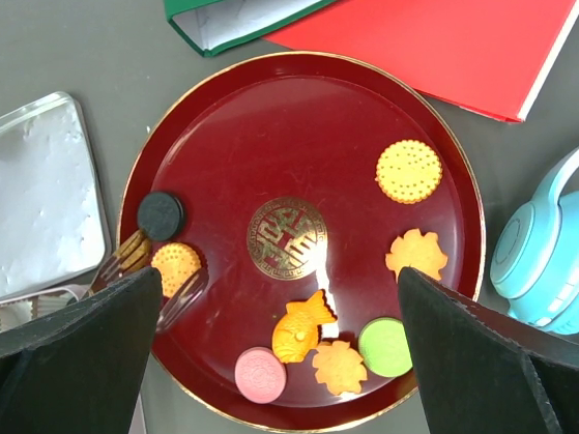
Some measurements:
Please check if one of the cookies's width goes beyond 7 centimeters.
No
How far away does the cookies sit from the point where this was shot (centimetres)? Tell me briefly.
Somewhere near 31.0 centimeters.
Which has the larger distance to the camera, the red plate or the red folder? Answer in a sentence.
The red plate is more distant.
